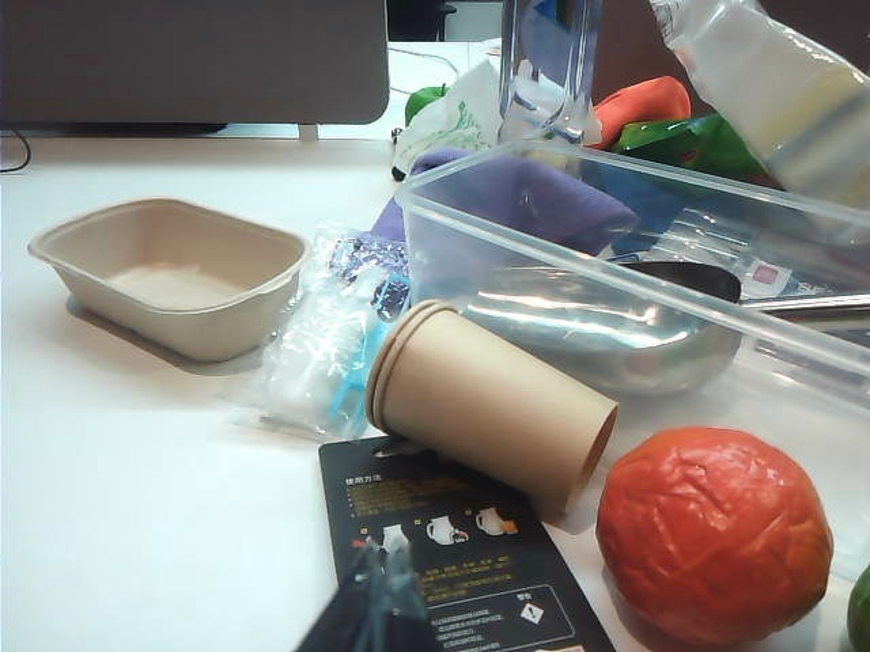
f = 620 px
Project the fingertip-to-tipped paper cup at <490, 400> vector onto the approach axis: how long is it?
About 152 mm, forward only.
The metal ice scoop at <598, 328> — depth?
Close to 280 mm.
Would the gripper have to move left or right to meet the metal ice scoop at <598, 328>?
Right, I think.
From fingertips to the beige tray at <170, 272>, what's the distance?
About 428 mm.
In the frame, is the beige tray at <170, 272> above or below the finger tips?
In the frame, the beige tray at <170, 272> is above the finger tips.
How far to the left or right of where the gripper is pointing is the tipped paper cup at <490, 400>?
26 mm right to line up with the tipped paper cup at <490, 400>.
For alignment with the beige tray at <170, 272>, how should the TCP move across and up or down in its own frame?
The in-plane displacement from the gripper axis to the beige tray at <170, 272> amounts to 202 mm left and 110 mm down.
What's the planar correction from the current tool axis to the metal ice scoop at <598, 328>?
Aligning the claw with the metal ice scoop at <598, 328> in the tool frame takes 77 mm right and 57 mm down.
